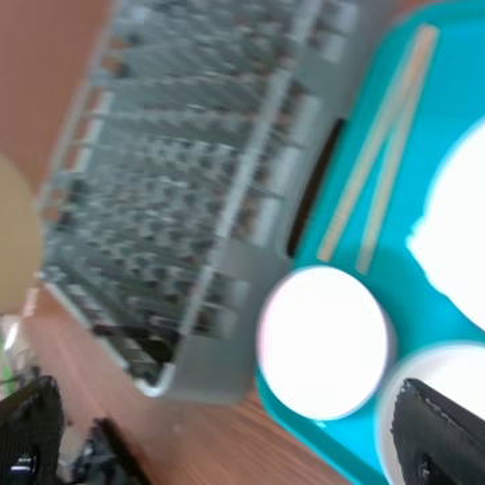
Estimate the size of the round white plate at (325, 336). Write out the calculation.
Actual size: about 11.9 cm
Edges: (289, 409), (354, 279)
Apparent size = sqrt((354 - 289)^2 + (409 - 279)^2) = 145 px
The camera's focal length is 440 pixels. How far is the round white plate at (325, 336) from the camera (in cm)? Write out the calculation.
Depth = focal length * actual size / apparent size = 440 * 11.9 / 145 = 36.1 cm
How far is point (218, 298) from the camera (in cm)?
40.9
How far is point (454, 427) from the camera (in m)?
0.071
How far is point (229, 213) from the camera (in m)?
0.391
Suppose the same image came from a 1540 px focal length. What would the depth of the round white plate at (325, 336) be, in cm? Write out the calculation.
Depth = focal length * actual size / apparent size = 1540 * 11.9 / 145 = 126.4 cm
